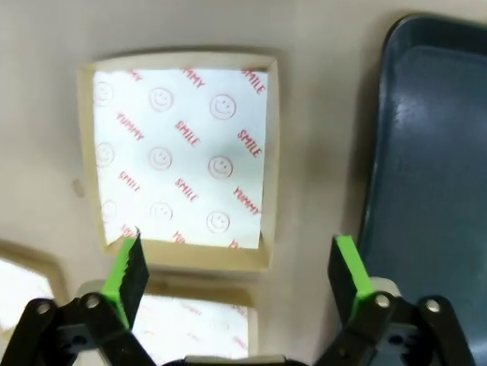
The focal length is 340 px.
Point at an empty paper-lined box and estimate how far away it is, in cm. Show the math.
Location: (179, 153)
Endpoints: (175, 269), (180, 50)
Apparent size = sqrt((180 - 175)**2 + (269 - 50)**2) = 219 px
Physical size ~ 15.8 cm
Depth = focal length * physical size / apparent size = 340 * 15.8 / 219 = 24.5 cm
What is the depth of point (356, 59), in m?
0.213
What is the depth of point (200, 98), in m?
0.234
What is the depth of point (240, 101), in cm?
23.1
